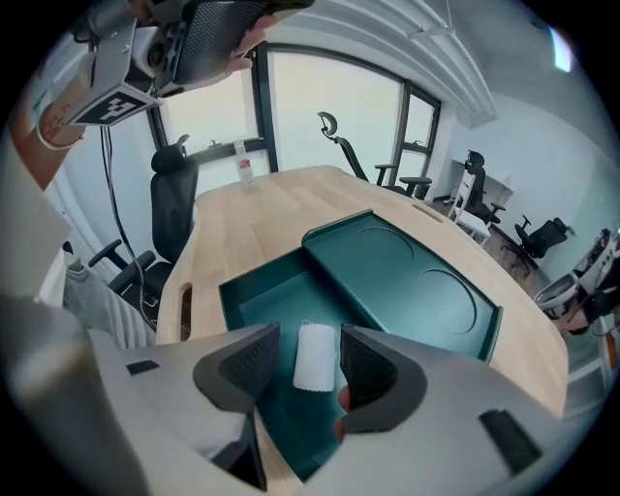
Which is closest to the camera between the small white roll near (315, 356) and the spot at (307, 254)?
small white roll near (315, 356)

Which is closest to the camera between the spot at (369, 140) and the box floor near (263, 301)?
box floor near (263, 301)

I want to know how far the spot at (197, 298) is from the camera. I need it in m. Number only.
0.207

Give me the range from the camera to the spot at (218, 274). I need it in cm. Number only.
24.6

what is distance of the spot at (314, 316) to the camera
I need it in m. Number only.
0.189

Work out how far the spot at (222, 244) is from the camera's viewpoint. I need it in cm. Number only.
30.8

